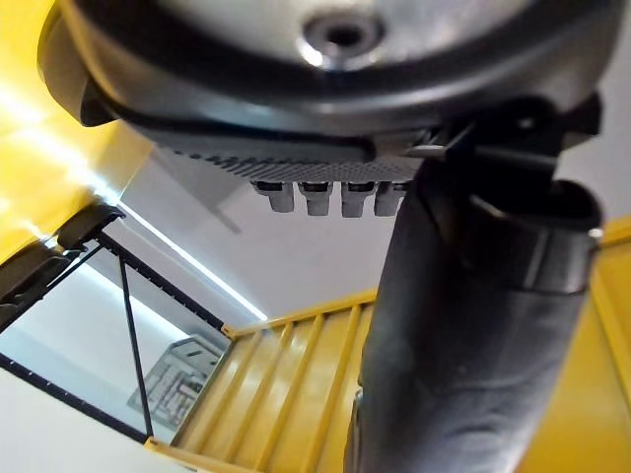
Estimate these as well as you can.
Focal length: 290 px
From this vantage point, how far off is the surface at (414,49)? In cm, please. 3.9
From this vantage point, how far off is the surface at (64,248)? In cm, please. 74.4
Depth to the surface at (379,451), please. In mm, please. 80
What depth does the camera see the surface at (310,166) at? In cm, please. 6.4
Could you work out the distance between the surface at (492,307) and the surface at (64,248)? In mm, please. 982
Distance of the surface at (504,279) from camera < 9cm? Yep
